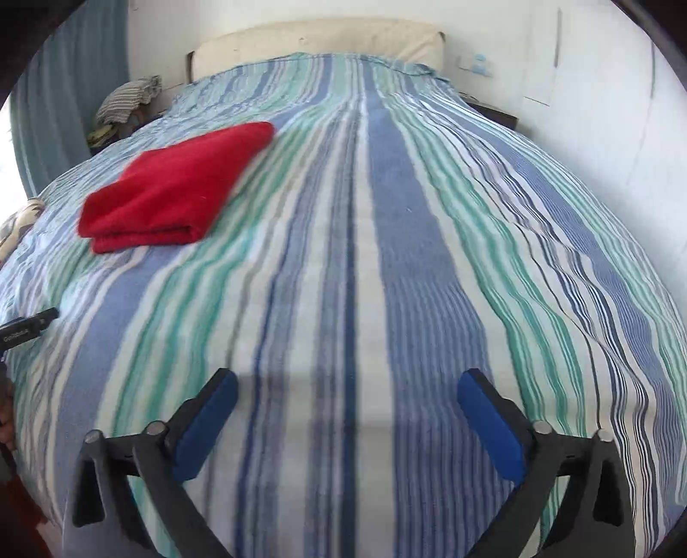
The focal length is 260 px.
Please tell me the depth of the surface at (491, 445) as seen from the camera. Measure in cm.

7.1 cm

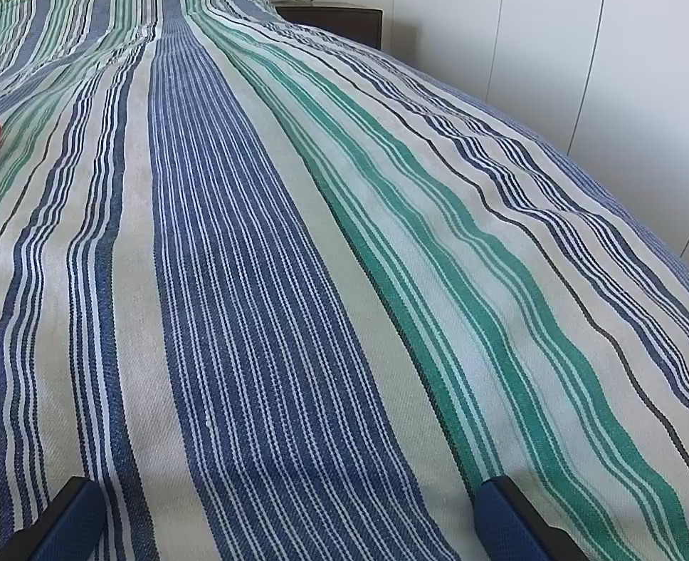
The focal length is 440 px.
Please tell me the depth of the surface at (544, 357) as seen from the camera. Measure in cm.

11.1 cm

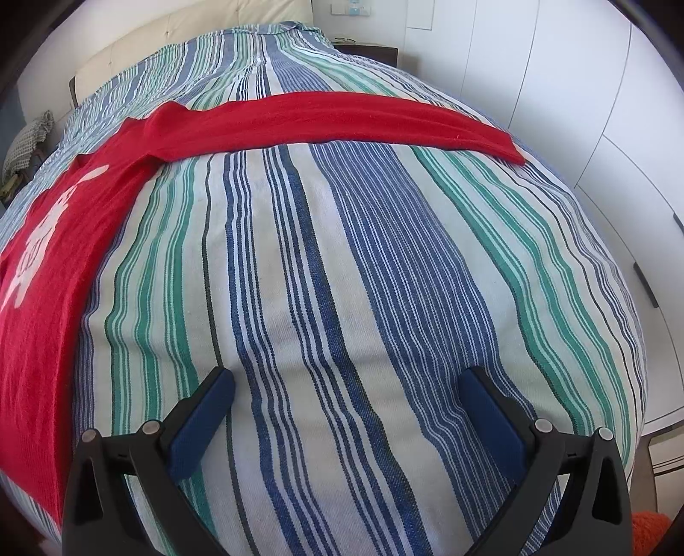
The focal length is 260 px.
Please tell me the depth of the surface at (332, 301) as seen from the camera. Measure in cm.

10.3 cm

